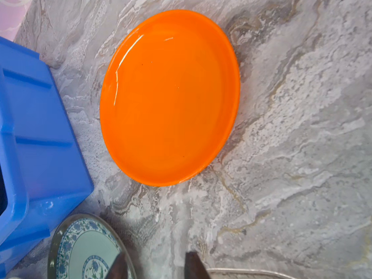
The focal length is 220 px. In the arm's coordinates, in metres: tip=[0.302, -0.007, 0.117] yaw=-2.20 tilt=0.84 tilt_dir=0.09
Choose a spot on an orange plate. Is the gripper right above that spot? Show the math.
Orange plate: pixel (169, 99)
Going straight down, the gripper lands at: (230, 219)
Error right in the image ~ -0.051 m
Error up in the image ~ 0.101 m
Image right, in the arm's axes = (cos(yaw), sin(yaw)) = (cos(-2.20), sin(-2.20)) = (-0.589, -0.808)
Image up, in the arm's axes = (-sin(yaw), cos(yaw)) = (0.808, -0.589)
Move = error right * image right + error up * image up = -0.051 * (-0.589, -0.808) + 0.101 * (0.808, -0.589) = (0.112, -0.018) m
Goal = tip + move = (0.302, -0.007) + (0.112, -0.018) = (0.414, -0.025) m
Distance to move = sqrt(0.112**2 + (-0.018)**2) = 0.113 m
Lined up (within 0.02 m)? 0.113 >= 0.02, so no
